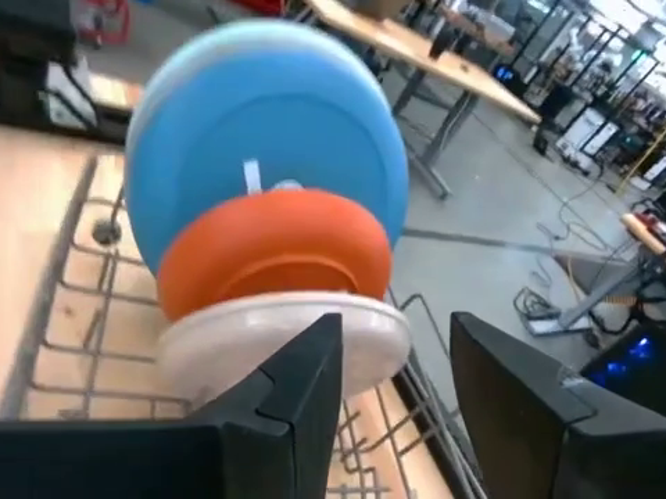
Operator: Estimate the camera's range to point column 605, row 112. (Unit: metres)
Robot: 4.902 metres.
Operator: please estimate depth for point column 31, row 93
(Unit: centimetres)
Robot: 52.4 centimetres.
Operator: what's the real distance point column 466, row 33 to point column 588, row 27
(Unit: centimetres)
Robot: 262.1 centimetres.
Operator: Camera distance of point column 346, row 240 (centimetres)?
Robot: 34.0 centimetres.
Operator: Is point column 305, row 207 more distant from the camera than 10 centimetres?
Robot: Yes.
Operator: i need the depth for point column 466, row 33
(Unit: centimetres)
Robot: 317.2 centimetres.
